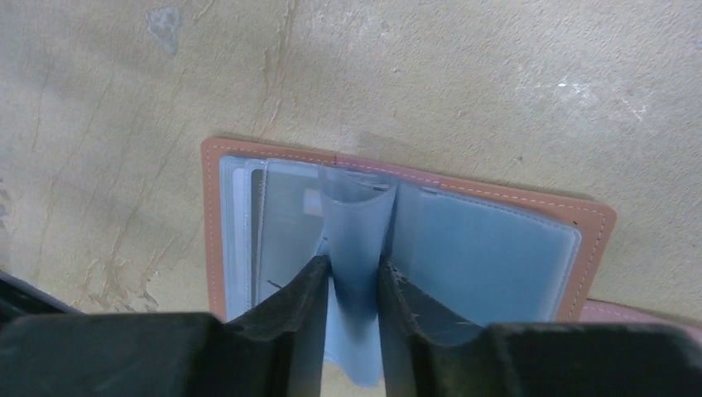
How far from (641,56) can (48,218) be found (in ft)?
0.922

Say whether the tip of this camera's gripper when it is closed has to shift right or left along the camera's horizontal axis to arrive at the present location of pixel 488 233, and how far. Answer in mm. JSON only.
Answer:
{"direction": "right", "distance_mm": 50}

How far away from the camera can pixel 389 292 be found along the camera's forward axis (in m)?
0.104

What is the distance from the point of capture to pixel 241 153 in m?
0.155

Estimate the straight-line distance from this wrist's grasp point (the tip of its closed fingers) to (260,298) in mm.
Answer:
53

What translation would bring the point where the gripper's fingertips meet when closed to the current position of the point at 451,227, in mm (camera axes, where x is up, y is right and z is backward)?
(17, 38, 12)

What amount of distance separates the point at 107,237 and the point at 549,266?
21.5 cm

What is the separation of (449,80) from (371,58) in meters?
0.029

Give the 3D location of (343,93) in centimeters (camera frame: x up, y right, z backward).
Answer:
(4.2, -0.5, -13.6)

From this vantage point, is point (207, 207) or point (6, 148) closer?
point (207, 207)

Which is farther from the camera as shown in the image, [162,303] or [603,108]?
[162,303]

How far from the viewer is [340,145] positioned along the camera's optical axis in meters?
0.143

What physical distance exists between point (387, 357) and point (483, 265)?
0.175 ft

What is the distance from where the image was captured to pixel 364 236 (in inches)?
5.05

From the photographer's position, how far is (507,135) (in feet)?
0.416

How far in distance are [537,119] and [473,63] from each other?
0.029m

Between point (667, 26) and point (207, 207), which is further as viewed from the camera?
point (207, 207)

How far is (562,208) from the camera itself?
0.426 ft

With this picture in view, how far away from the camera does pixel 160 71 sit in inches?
5.98

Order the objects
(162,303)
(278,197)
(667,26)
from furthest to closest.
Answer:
(162,303) → (278,197) → (667,26)

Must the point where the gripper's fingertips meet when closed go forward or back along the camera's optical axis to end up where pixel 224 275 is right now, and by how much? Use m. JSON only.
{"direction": "forward", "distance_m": 0.031}

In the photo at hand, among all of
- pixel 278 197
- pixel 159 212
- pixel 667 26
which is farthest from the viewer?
pixel 159 212

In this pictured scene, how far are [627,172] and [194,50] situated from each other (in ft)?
0.552

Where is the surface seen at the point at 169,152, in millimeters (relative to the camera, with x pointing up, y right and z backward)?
(23, -87, -164)

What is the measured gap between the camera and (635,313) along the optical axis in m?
0.135

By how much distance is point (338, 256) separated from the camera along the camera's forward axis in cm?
13.1

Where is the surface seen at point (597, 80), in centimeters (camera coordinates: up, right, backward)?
(4.0, 7.7, -11.5)
